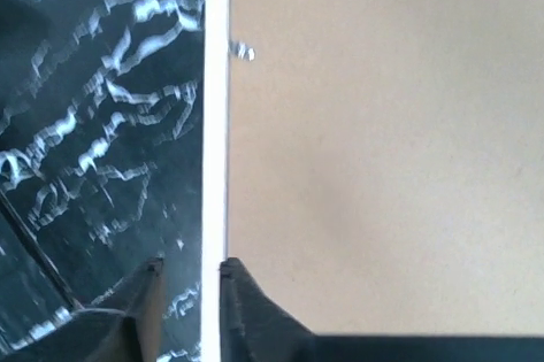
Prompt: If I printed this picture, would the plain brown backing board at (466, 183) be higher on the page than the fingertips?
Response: Yes.

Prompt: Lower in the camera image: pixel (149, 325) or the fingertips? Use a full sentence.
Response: Pixel (149, 325) is lower in the camera image.

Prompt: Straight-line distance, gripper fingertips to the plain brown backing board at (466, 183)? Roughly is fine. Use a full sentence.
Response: The plain brown backing board is located 26 cm from the end effector's fingertips.

